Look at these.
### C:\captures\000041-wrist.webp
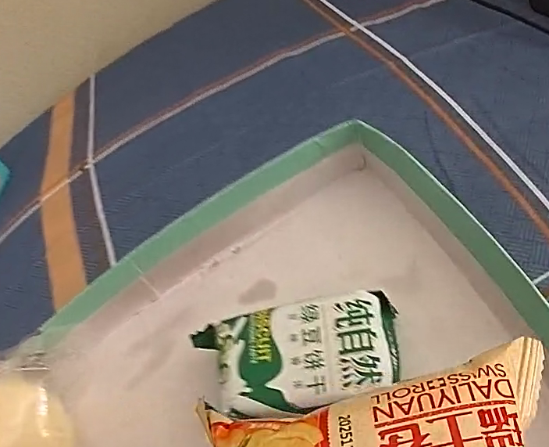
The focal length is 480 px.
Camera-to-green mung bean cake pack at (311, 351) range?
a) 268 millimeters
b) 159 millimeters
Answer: b)
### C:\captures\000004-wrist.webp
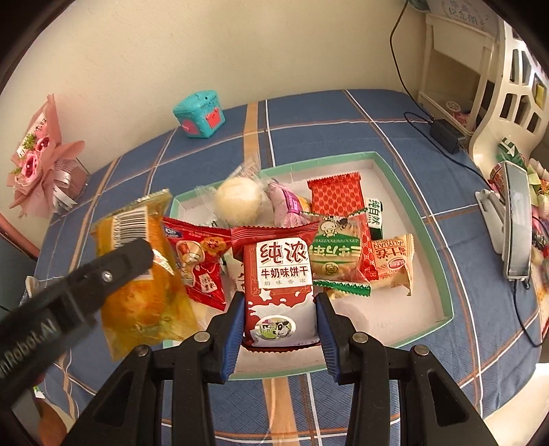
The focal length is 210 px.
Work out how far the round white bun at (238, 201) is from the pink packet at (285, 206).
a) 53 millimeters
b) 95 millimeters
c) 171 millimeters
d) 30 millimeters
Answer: a)
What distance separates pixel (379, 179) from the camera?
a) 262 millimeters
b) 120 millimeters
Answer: a)
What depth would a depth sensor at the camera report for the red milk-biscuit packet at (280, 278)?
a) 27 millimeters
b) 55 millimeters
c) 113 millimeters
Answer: c)
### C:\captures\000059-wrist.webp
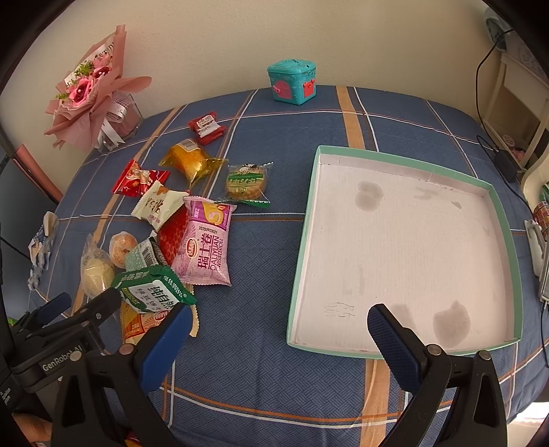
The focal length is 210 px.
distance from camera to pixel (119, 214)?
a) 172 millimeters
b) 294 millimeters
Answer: b)
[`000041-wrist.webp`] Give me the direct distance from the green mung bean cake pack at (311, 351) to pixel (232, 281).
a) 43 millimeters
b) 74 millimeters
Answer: b)
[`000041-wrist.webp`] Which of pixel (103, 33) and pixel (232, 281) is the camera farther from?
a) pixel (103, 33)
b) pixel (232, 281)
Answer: a)
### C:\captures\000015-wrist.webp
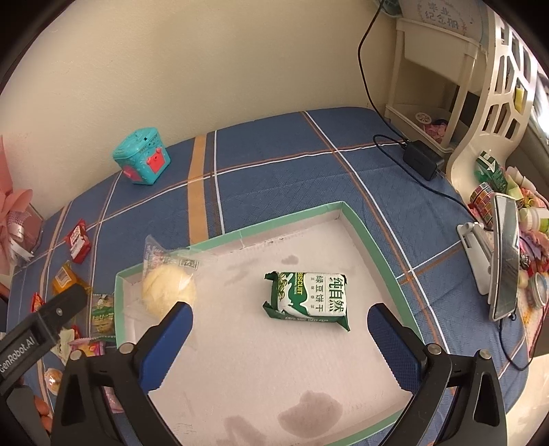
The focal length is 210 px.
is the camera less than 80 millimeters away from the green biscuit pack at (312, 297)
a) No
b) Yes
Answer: a)
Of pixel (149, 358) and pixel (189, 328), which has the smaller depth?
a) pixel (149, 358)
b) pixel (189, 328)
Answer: a)
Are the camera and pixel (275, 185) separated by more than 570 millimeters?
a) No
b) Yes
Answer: a)
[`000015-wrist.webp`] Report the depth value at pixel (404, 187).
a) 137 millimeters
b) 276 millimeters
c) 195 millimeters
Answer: b)
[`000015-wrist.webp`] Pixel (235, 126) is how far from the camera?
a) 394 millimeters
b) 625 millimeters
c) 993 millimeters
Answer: a)
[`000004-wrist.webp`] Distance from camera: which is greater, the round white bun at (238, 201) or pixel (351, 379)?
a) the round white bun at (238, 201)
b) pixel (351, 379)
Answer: a)
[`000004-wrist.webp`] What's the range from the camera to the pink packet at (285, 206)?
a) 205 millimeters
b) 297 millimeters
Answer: a)
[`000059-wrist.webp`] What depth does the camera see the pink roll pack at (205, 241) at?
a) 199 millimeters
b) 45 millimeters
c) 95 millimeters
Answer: a)
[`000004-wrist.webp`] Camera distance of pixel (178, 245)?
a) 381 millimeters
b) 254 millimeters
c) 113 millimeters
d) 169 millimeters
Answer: d)
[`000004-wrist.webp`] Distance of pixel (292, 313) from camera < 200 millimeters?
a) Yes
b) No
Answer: a)
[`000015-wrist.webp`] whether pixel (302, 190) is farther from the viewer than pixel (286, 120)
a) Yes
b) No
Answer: b)
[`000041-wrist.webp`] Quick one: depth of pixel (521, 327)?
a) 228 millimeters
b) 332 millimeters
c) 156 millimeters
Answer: c)
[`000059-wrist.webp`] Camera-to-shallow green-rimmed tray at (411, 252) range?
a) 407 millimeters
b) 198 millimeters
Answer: b)
